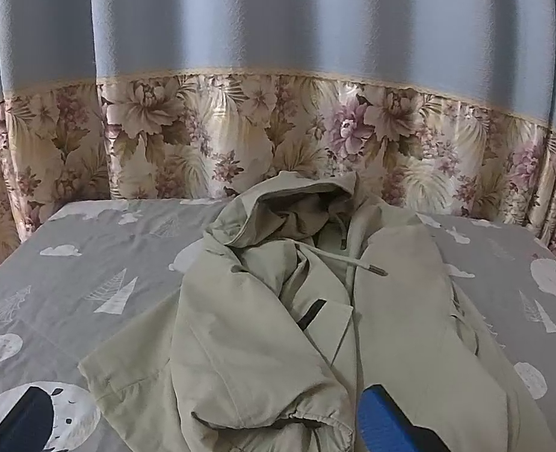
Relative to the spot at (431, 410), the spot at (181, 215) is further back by 37.6 cm.
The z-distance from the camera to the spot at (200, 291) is 37.5 cm.
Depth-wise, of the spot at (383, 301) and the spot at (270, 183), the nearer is the spot at (383, 301).
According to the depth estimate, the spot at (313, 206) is 56.0 cm from the camera.
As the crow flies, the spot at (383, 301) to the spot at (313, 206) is 22.3 cm.
